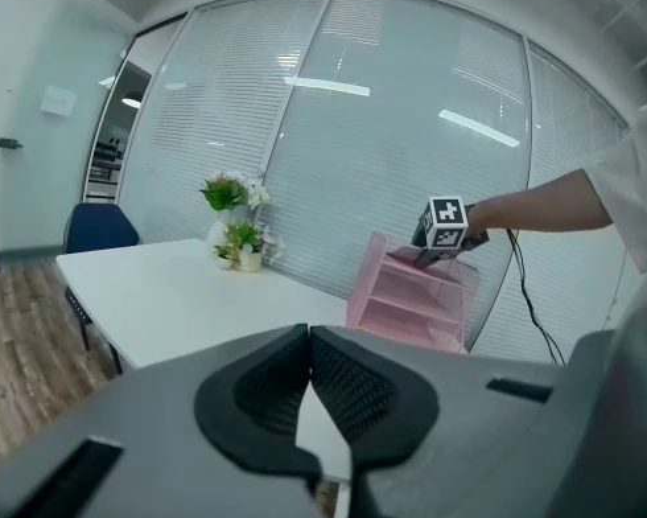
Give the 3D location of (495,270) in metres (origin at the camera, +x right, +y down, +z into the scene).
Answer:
(0.715, 0.067, 0.697)

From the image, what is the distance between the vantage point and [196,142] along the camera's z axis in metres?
0.808

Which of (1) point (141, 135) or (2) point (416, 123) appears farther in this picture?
(1) point (141, 135)

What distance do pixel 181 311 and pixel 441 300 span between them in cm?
65.9

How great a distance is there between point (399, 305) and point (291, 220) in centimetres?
53.5

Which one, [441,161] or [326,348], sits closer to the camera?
[326,348]

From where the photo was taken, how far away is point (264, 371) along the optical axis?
7.4 cm

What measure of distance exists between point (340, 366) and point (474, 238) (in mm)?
435

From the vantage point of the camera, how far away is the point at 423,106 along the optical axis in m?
0.627

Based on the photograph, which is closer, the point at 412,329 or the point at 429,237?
the point at 429,237

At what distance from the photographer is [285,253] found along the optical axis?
81.5cm

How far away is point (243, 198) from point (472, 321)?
1.047m

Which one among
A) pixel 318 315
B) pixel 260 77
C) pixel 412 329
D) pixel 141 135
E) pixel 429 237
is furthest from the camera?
pixel 141 135

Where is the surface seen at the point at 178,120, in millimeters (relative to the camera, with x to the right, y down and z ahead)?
(-831, -773, 807)

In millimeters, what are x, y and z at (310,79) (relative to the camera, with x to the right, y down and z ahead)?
(-45, -786, 669)

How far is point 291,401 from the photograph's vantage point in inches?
3.71

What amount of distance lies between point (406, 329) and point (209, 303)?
53.7 centimetres

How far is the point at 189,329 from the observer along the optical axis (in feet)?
1.168

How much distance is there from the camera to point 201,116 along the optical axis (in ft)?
2.565

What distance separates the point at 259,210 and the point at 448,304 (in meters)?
0.754

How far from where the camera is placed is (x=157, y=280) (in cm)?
44.4

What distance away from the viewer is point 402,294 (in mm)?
514

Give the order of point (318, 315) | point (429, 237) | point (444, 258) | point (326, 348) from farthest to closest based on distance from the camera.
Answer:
1. point (318, 315)
2. point (444, 258)
3. point (429, 237)
4. point (326, 348)
